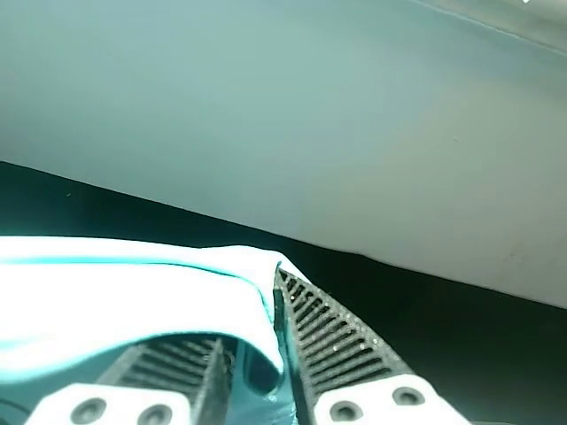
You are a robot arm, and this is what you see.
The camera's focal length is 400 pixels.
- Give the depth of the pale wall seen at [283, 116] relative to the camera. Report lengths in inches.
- Roughly 11 in.
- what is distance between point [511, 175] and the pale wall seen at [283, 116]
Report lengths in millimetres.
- ~169 mm
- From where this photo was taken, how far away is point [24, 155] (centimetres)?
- Approximately 39 cm.
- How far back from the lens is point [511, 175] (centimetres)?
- It's 29 cm away.
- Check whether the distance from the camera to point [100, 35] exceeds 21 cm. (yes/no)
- yes
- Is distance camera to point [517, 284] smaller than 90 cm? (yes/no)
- yes
